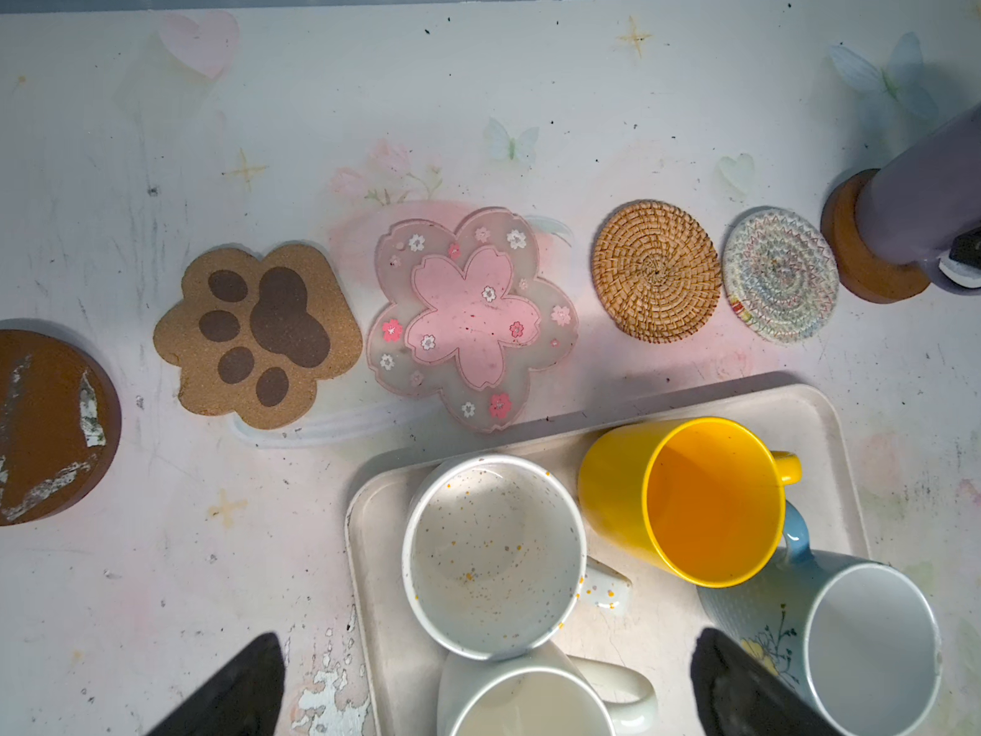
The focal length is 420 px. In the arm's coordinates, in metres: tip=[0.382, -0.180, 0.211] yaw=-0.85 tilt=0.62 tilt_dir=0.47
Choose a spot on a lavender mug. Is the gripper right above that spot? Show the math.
Lavender mug: pixel (967, 164)
Spot straight below the gripper: (440, 512)
Offset right in the image: about 0.334 m
Offset up in the image: about 0.211 m
Image right, in the arm's axes = (cos(yaw), sin(yaw)) = (cos(-0.85), sin(-0.85)) = (0.660, -0.751)
Image up, in the arm's axes = (-sin(yaw), cos(yaw)) = (0.751, 0.660)
Move = offset right * image right + offset up * image up = 0.334 * (0.660, -0.751) + 0.211 * (0.751, 0.660) = (0.379, -0.112) m
Goal = tip + move = (0.382, -0.180) + (0.379, -0.112) = (0.761, -0.292) m
Length of the move = sqrt(0.379^2 + (-0.112)^2) = 0.395 m
Lined up (within 0.02 m)? 0.395 >= 0.02, so no
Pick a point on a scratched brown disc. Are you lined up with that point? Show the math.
Scratched brown disc: pixel (10, 402)
Spot straight below the gripper: (440, 512)
Offset right in the image: about -0.254 m
Offset up in the image: about 0.066 m
Image right, in the arm's axes = (cos(yaw), sin(yaw)) = (cos(-0.85), sin(-0.85)) = (0.660, -0.751)
Image up, in the arm's axes = (-sin(yaw), cos(yaw)) = (0.751, 0.660)
Move = offset right * image right + offset up * image up = -0.254 * (0.660, -0.751) + 0.066 * (0.751, 0.660) = (-0.118, 0.234) m
Goal = tip + move = (0.382, -0.180) + (-0.118, 0.234) = (0.264, 0.054) m
Length of the move = sqrt((-0.118)^2 + 0.234^2) = 0.262 m
Lined up (within 0.02 m)? 0.262 >= 0.02, so no
